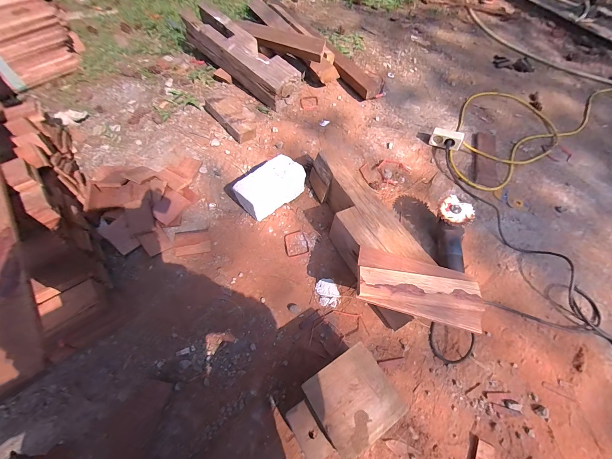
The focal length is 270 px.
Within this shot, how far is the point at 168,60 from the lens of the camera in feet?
4.412

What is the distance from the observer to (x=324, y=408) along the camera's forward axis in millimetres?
478

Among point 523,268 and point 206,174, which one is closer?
point 523,268

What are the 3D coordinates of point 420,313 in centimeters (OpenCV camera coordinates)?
(23.8, 17.4, 55.8)

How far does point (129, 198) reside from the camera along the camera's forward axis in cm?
83.1

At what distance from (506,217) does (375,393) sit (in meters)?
0.716

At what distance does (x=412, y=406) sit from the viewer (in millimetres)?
604

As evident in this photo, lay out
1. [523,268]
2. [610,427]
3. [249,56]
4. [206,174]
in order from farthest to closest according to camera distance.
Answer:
[249,56] > [206,174] > [523,268] > [610,427]

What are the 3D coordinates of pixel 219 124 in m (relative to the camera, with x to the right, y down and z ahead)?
(-0.348, -0.422, 1.077)

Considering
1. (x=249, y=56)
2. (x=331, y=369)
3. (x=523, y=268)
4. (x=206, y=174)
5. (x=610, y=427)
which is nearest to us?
(x=331, y=369)

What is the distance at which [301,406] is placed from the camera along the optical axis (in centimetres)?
52.9

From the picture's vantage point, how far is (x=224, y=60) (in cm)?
118.3

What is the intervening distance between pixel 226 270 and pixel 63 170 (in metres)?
0.611

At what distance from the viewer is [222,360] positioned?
0.651m

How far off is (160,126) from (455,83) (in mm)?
1365

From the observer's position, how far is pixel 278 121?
1102mm

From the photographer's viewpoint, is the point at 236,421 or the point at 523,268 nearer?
the point at 236,421

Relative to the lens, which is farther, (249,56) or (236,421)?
(249,56)

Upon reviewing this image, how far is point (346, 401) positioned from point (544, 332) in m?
0.565

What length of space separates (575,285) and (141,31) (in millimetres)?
2360

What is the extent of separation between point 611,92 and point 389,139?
126.1 cm

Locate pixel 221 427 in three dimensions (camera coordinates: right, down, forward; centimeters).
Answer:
(-18.1, 42.7, 57.9)

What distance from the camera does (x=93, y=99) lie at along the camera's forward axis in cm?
134.9
